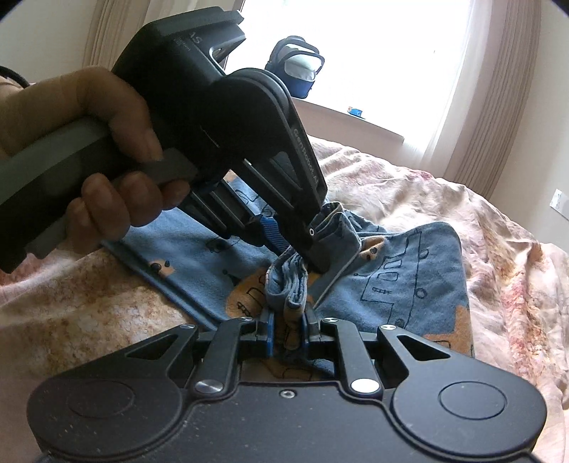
Q: distance camera pixel x=495, y=316
A) 19.9 centimeters B) 41.6 centimeters
A: A
Q: distance camera pixel x=325, y=130
A) 448.2 centimeters B) 152.6 centimeters C) 261.6 centimeters D) 89.1 centimeters
A: B
Q: distance camera pixel x=255, y=338
A) 6.3 centimeters B) 21.0 centimeters C) 9.4 centimeters D) 14.0 centimeters
A: C
Q: distance camera pixel x=467, y=148
A) 216.7 centimeters B) 117.9 centimeters
A: B
